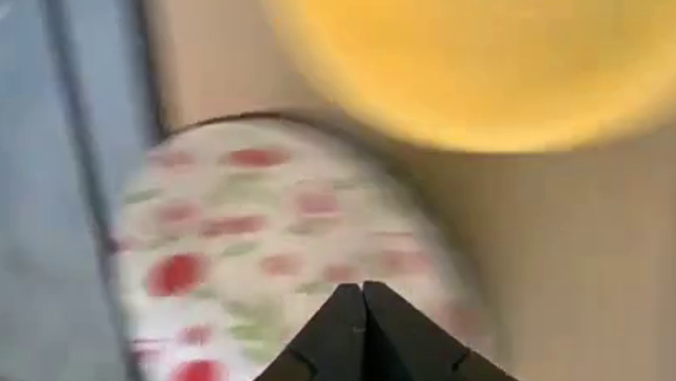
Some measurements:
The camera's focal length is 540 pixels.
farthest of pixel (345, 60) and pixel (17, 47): pixel (17, 47)
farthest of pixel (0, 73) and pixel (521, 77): pixel (0, 73)
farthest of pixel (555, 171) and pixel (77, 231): pixel (77, 231)
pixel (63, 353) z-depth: 1.89 meters
